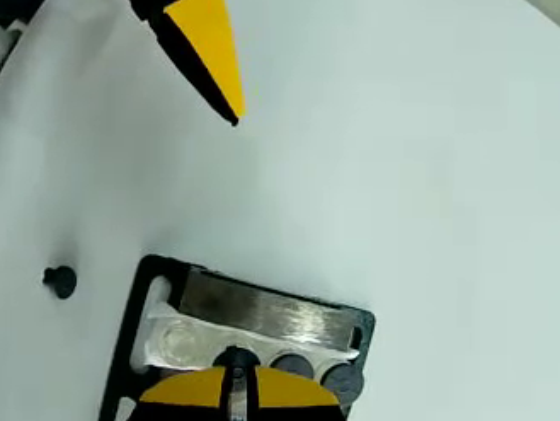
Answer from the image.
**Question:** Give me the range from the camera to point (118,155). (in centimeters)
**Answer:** The depth is 19 cm.

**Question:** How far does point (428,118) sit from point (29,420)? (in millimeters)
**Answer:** Estimated: 334 mm.

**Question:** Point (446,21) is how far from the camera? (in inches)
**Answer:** The depth is 10 in.

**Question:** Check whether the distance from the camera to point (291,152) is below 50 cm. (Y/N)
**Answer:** Y

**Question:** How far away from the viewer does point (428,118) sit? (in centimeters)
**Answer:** Approximately 24 cm.

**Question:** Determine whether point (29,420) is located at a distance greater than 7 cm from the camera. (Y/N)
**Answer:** Y

